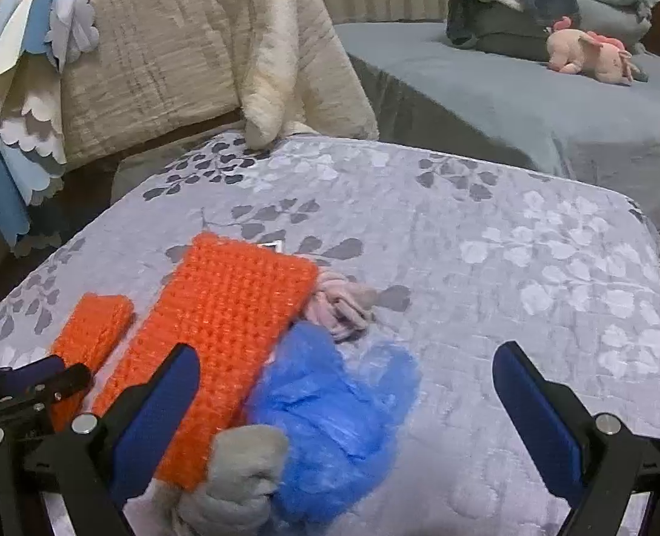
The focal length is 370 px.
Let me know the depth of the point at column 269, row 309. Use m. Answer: 0.191
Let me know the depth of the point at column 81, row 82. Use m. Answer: 0.395
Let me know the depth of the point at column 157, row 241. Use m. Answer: 0.334
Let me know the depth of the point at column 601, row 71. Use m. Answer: 0.783
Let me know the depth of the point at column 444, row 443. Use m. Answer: 0.170
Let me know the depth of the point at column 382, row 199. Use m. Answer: 0.338
